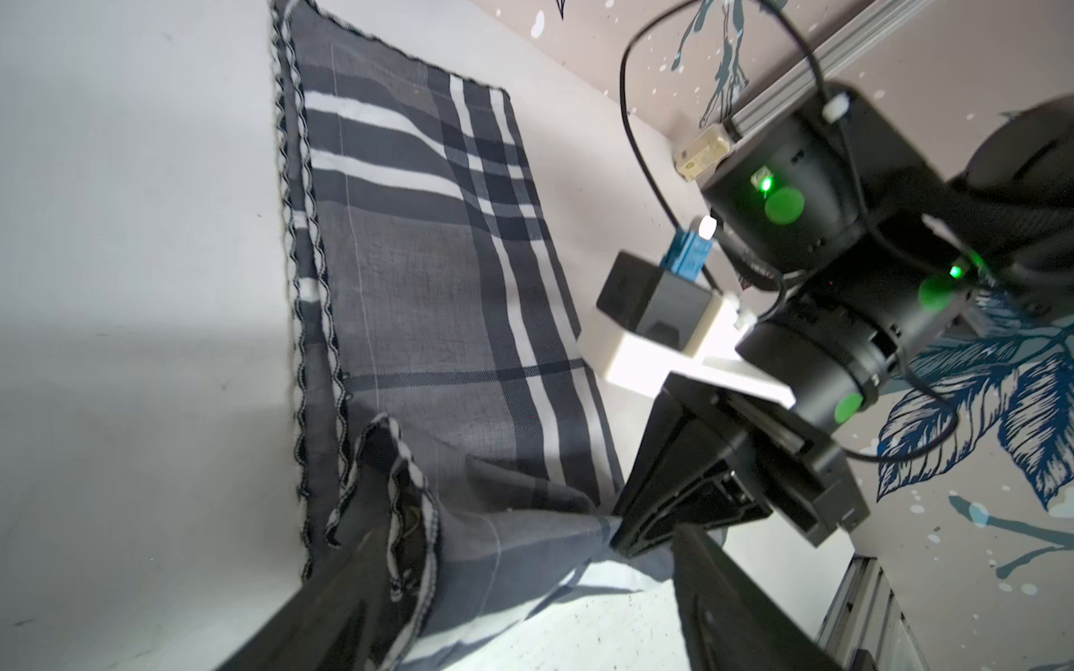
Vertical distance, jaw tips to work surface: 11.4 centimetres
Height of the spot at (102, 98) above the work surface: 0.0 centimetres
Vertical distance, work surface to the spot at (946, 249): 21.1 centimetres
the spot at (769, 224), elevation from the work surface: 16.9 centimetres
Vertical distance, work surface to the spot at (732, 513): 10.6 centimetres
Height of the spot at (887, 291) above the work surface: 18.9 centimetres
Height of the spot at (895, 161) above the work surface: 21.0 centimetres
